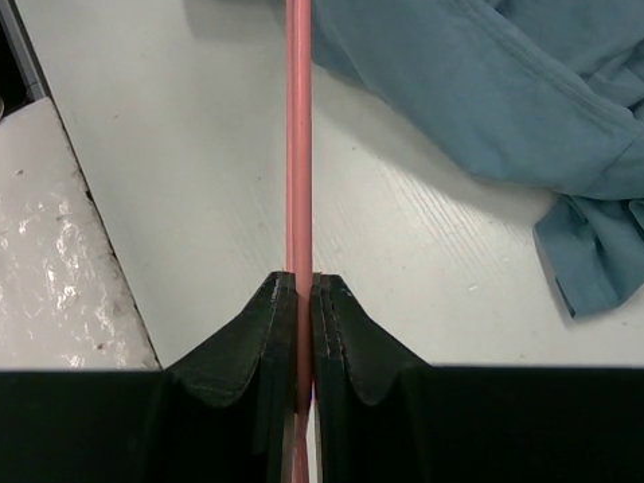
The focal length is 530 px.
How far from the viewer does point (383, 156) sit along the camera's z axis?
1.272ft

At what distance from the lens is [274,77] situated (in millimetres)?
409

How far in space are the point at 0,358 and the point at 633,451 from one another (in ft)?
1.428

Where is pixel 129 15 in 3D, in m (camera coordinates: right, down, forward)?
(-0.164, -0.192, 0.434)

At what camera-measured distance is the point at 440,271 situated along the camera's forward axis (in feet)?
1.205

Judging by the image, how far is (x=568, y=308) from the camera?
353 mm

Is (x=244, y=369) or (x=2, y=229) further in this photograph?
(x=2, y=229)

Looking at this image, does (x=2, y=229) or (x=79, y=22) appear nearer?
(x=2, y=229)

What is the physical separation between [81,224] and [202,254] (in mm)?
100

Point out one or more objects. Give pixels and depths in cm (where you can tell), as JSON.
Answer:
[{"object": "glossy sheet", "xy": [28, 295], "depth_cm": 38.7}, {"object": "salmon-pink hanger", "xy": [299, 92]}]

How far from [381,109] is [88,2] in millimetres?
275

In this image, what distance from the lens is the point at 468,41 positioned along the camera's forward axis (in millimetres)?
375

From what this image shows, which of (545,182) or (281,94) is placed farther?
(281,94)

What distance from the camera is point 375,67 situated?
0.383m

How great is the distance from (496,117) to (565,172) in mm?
62

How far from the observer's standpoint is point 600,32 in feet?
1.221

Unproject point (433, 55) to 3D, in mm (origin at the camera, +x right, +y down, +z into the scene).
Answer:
(80, -134, 376)

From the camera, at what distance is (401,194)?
1.249 feet
